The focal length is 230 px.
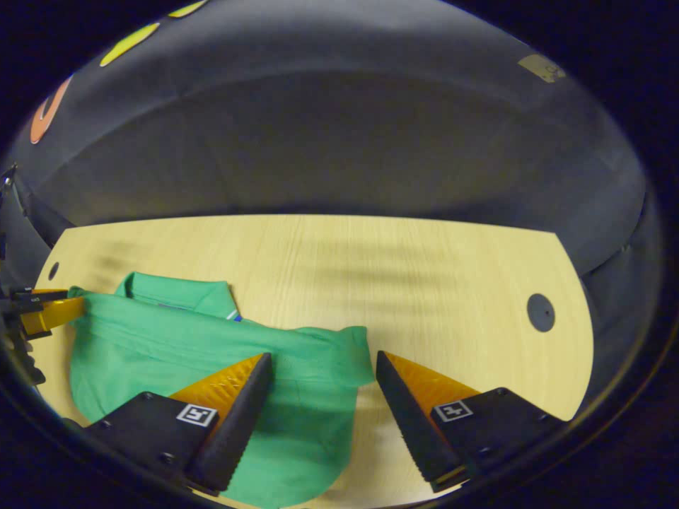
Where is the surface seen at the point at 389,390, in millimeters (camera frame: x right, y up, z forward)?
(32, -90, 109)

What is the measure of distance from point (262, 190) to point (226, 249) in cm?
8.7

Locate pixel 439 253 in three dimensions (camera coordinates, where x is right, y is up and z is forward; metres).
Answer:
(0.107, 0.002, 0.226)

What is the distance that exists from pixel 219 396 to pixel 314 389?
0.254 ft

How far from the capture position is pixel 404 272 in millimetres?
209

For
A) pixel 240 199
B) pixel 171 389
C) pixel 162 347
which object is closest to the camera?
pixel 171 389

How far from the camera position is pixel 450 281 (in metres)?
0.202

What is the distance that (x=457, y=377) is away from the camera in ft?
0.454

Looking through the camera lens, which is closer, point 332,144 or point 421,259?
point 332,144

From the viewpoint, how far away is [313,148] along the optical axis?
19.6cm

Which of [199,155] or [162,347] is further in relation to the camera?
[199,155]

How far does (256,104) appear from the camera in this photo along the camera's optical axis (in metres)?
0.149

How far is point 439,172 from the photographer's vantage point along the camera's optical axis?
0.695 feet

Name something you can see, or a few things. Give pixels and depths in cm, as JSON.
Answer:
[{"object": "collar", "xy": [176, 290], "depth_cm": 18.1}, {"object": "shirt", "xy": [183, 339], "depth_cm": 14.4}]

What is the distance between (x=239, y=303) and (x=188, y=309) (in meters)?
0.052

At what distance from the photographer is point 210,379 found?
9.2cm

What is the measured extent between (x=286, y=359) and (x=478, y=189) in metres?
0.279

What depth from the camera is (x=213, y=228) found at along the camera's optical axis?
248mm
